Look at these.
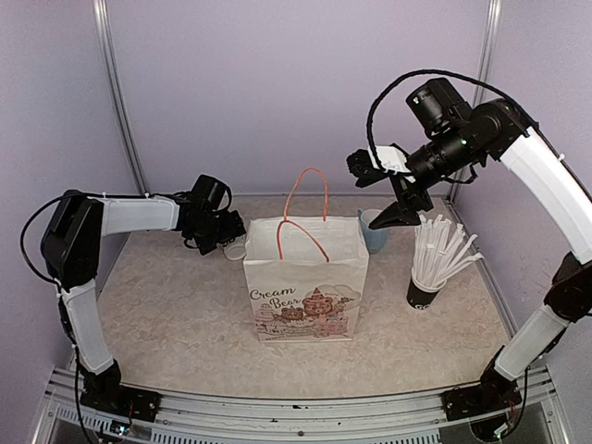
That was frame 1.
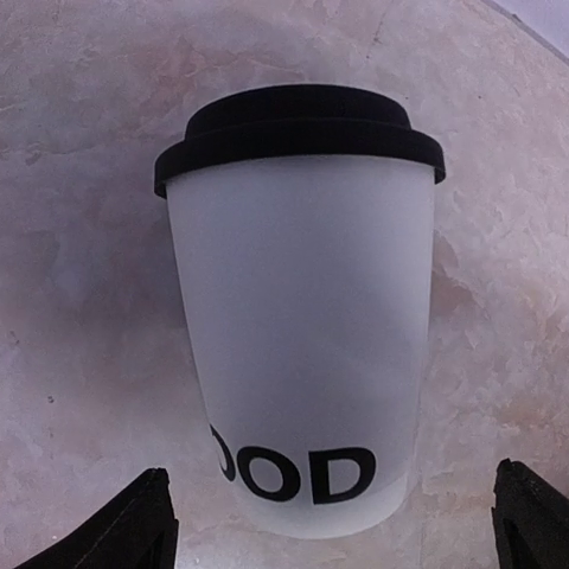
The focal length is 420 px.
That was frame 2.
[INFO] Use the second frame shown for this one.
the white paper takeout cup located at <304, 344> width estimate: 7 cm
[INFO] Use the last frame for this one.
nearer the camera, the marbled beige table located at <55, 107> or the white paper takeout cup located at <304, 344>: the white paper takeout cup
